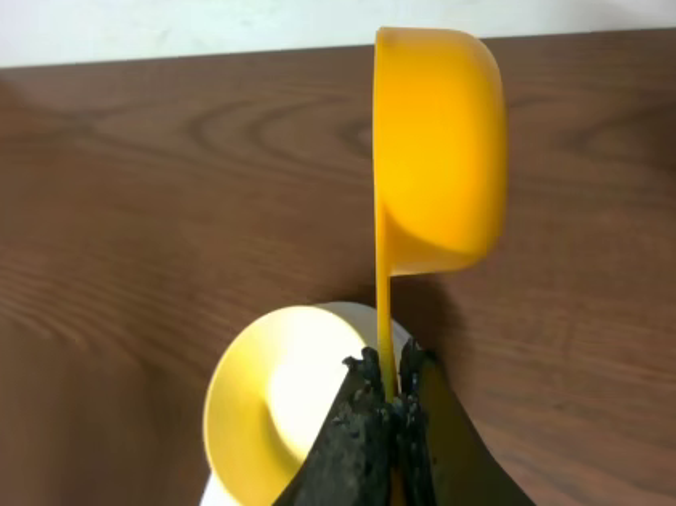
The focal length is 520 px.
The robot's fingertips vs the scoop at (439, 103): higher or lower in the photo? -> lower
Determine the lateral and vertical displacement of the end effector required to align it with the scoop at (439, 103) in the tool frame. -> right by 12 millimetres, up by 49 millimetres
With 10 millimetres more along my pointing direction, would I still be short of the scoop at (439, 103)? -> yes
